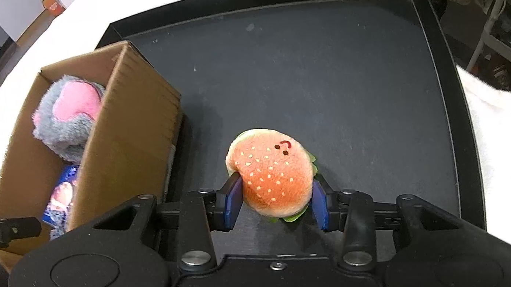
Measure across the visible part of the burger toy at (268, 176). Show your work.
Real span ~ 4.1 cm
Opposite edges: (256, 211), (284, 133)
Apparent span = sqrt((284 - 256)**2 + (211 - 133)**2) = 83 px
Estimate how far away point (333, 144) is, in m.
0.207
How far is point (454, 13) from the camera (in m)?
0.587
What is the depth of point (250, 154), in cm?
13.1
